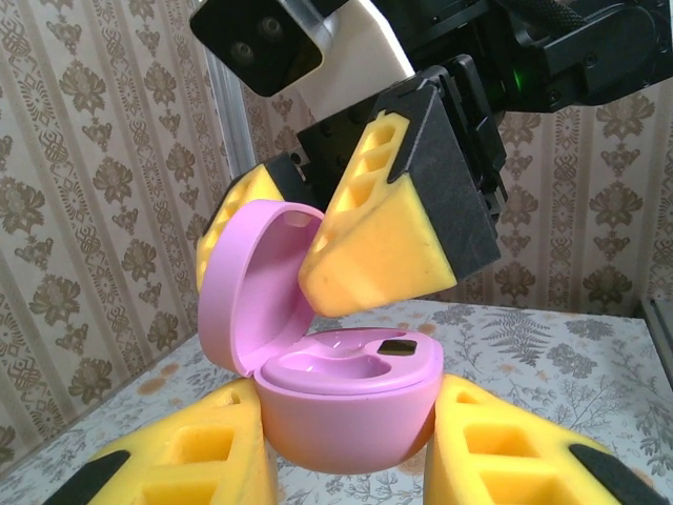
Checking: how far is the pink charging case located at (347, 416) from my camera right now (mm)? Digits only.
74

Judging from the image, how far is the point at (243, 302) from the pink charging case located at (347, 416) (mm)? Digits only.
47

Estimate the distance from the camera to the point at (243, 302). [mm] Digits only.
108

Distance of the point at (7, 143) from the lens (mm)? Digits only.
509

